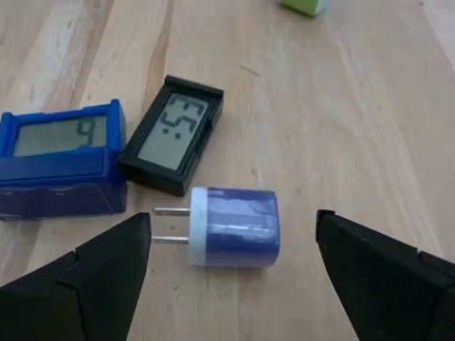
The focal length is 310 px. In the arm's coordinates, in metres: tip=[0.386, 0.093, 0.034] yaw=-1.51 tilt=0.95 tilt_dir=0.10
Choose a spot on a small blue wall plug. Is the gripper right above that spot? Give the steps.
Small blue wall plug: pixel (235, 225)
Where the gripper would land: (232, 231)
Gap right in the picture ≈ 0.001 m
Gap up in the picture ≈ 0.002 m
Picture right, in the arm's axes = (cos(yaw), sin(yaw)) = (cos(-1.51), sin(-1.51)) = (0.061, -0.998)
Picture up, in the arm's axes = (-sin(yaw), cos(yaw)) = (0.998, 0.061)
Move = gap right × picture right + gap up × picture up = 0.001 × (0.061, -0.998) + 0.002 × (0.998, 0.061) = (0.002, -0.001) m
New position = tip + move = (0.386, 0.093) + (0.002, -0.001) = (0.388, 0.092) m
Length of the move = √(0.002² + (-0.001)²) = 0.002 m
Lined up (within 0.02 m)? 0.002 < 0.02, so yes
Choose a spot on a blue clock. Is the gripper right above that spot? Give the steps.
Blue clock: pixel (43, 170)
Where the gripper would land: (232, 231)
Gap right in the picture ≈ -0.074 m
Gap up in the picture ≈ 0.022 m
Picture right, in the arm's axes = (cos(yaw), sin(yaw)) = (cos(-1.51), sin(-1.51)) = (0.061, -0.998)
Picture up, in the arm's axes = (-sin(yaw), cos(yaw)) = (0.998, 0.061)
Move = gap right × picture right + gap up × picture up = -0.074 × (0.061, -0.998) + 0.022 × (0.998, 0.061) = (0.017, 0.075) m
New position = tip + move = (0.386, 0.093) + (0.017, 0.075) = (0.403, 0.168) m
Length of the move = √(0.017² + 0.075²) = 0.077 m
Lined up (within 0.02 m)? 0.077 ≥ 0.02, so no
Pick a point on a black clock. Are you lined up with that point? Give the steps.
Black clock: pixel (173, 127)
Where the gripper would land: (232, 231)
Gap right in the picture ≈ -0.026 m
Gap up in the picture ≈ 0.062 m
Picture right, in the arm's axes = (cos(yaw), sin(yaw)) = (cos(-1.51), sin(-1.51)) = (0.061, -0.998)
Picture up, in the arm's axes = (-sin(yaw), cos(yaw)) = (0.998, 0.061)
Move = gap right × picture right + gap up × picture up = -0.026 × (0.061, -0.998) + 0.062 × (0.998, 0.061) = (0.060, 0.030) m
New position = tip + move = (0.386, 0.093) + (0.060, 0.030) = (0.446, 0.123) m
Length of the move = √(0.060² + 0.030²) = 0.067 m
Lined up (within 0.02 m)? 0.067 ≥ 0.02, so no
